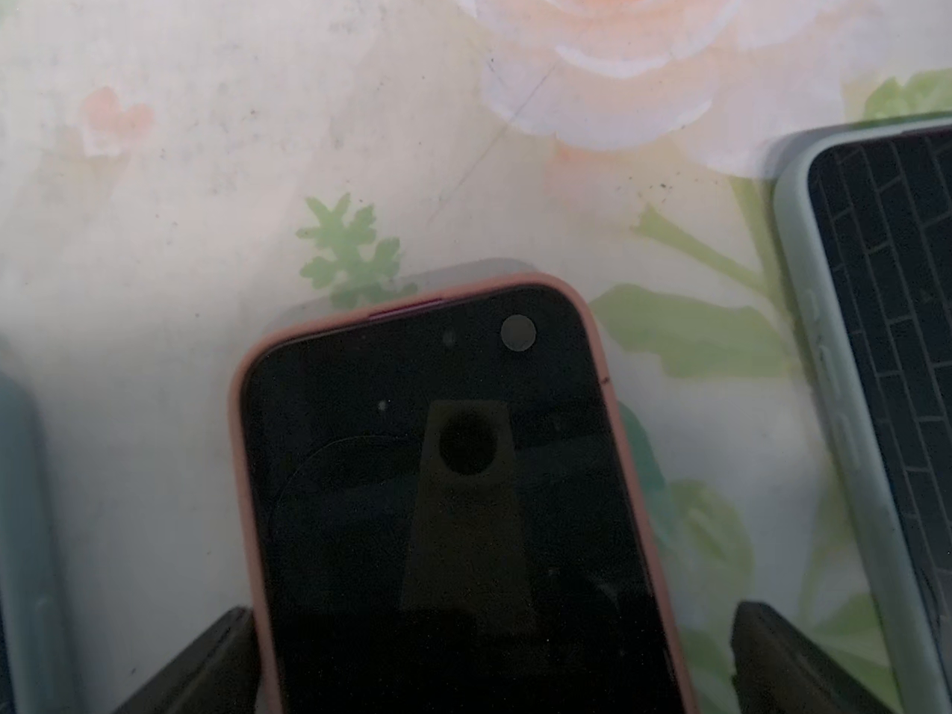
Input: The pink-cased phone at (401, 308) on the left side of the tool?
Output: yes
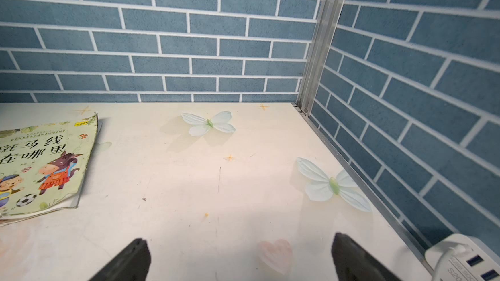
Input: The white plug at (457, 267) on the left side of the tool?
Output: no
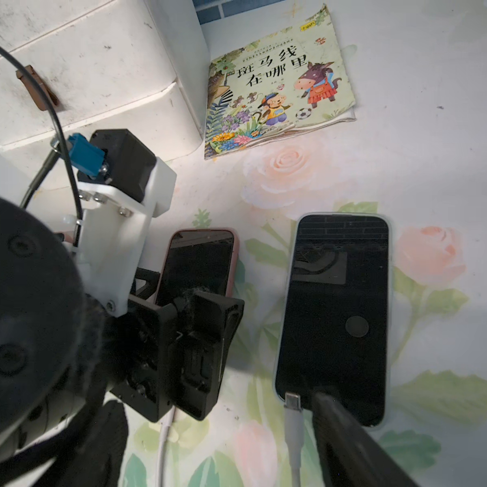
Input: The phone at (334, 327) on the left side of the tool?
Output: no
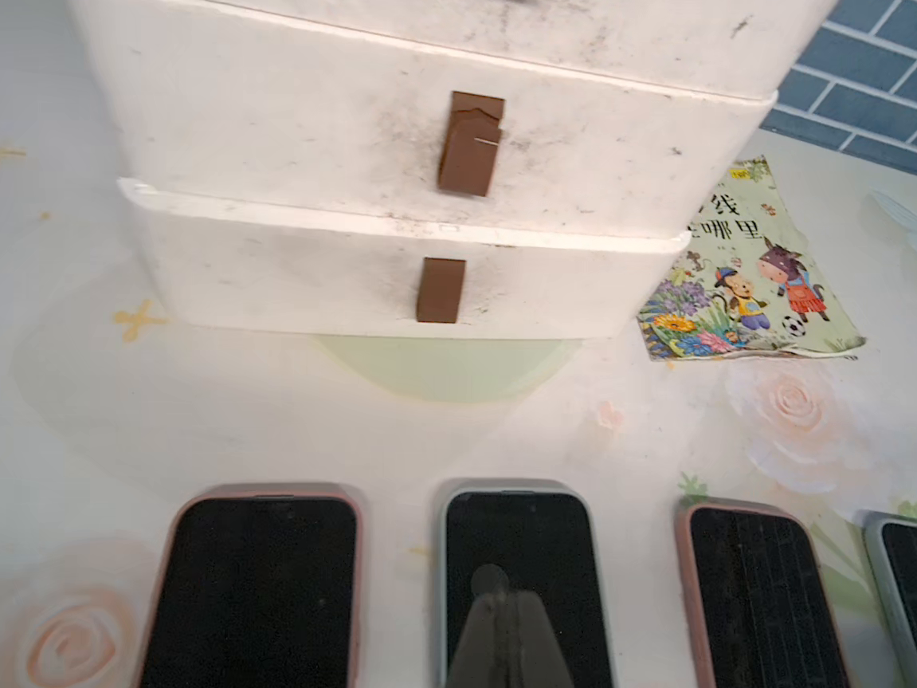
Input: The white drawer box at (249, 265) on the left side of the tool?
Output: yes
